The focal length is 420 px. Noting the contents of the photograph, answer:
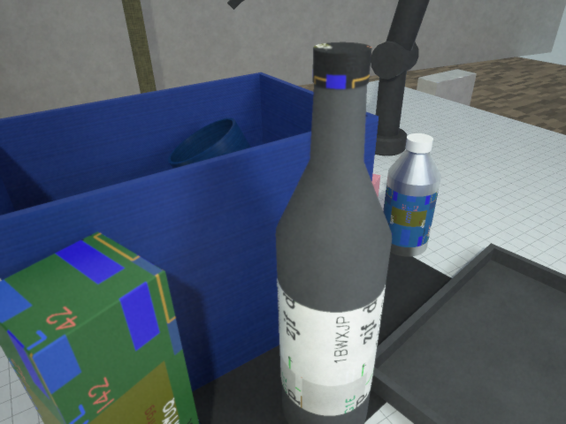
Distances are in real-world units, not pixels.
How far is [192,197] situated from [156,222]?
0.030 metres

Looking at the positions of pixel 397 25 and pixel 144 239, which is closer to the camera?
pixel 144 239

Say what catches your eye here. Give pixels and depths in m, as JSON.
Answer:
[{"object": "bottle", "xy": [412, 196], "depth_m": 0.501}]

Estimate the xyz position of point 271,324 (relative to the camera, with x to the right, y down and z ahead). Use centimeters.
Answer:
(-1.1, 11.0, 40.9)

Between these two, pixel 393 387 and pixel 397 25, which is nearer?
pixel 393 387

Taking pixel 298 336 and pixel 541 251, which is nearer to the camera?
pixel 298 336

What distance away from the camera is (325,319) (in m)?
0.267

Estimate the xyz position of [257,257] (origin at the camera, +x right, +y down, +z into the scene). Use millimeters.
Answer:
(-22, 39, 357)

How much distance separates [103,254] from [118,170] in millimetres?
237

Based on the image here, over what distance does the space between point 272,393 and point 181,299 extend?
131 millimetres

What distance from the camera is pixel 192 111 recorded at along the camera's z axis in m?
0.474

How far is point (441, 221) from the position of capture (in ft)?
2.036

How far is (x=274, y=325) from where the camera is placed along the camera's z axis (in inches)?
16.21

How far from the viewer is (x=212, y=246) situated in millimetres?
325

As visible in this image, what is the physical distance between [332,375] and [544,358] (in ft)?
0.806

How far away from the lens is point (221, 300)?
356mm

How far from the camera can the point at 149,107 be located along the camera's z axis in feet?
1.458

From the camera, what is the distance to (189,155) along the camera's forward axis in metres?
0.463
